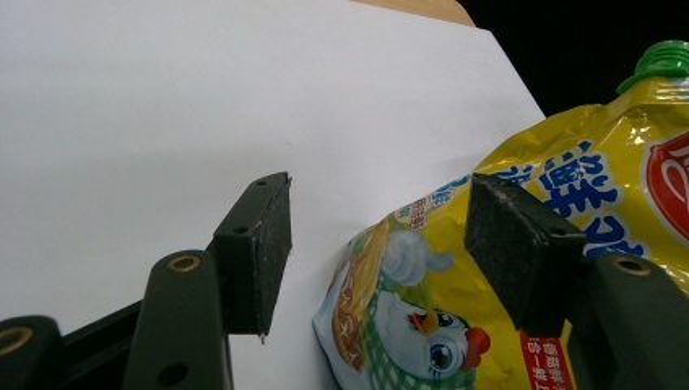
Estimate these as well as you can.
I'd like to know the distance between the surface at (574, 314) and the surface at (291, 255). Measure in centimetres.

16.6

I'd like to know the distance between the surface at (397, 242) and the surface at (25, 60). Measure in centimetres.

20.9

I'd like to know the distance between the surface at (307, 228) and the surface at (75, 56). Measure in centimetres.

16.3

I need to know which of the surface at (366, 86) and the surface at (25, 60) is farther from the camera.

surface at (366, 86)

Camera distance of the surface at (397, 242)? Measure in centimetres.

16.9

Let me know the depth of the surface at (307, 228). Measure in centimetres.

23.1

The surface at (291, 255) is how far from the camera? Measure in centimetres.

21.5

